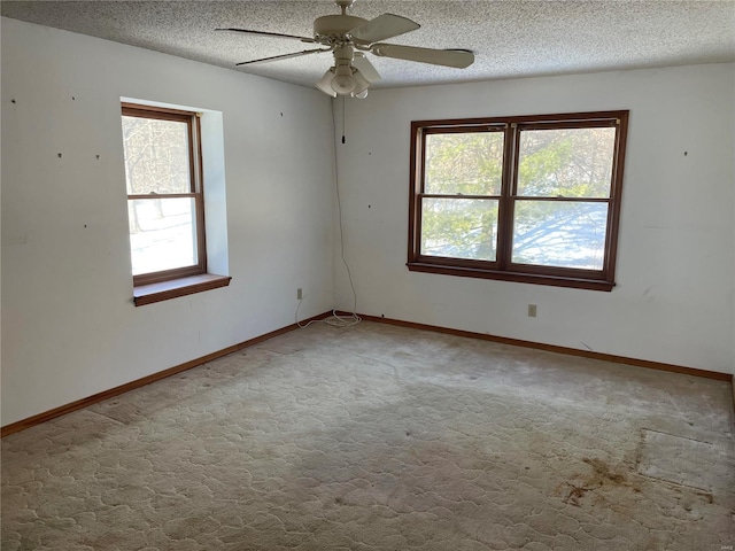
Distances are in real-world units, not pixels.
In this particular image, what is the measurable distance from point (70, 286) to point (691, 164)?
4.43 m

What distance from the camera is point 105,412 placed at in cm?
342

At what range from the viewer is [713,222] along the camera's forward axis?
155 inches

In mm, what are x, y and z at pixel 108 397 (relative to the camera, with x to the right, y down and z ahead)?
(-1772, 837, 3629)

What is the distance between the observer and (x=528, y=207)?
15.3 feet

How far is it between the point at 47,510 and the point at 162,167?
2526 millimetres

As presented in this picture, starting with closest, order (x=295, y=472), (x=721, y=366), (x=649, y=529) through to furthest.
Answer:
(x=649, y=529) < (x=295, y=472) < (x=721, y=366)

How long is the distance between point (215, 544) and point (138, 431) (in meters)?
1.22

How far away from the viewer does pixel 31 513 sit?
2418mm

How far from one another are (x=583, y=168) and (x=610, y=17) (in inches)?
68.6

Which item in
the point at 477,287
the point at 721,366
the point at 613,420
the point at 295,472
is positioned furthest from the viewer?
the point at 477,287

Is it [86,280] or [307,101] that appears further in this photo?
[307,101]

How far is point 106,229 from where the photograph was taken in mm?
3502

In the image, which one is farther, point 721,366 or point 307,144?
point 307,144

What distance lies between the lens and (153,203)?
401cm

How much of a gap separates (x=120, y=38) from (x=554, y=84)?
10.7ft

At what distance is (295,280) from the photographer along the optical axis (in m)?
5.26

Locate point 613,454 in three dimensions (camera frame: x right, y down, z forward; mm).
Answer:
(1383, 1002, 2977)

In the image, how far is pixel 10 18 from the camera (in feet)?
9.53

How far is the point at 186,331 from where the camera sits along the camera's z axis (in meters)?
4.17

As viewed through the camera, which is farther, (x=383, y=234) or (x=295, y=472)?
(x=383, y=234)

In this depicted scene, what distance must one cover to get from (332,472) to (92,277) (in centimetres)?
202

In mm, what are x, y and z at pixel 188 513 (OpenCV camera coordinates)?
(-817, 1091, 2428)
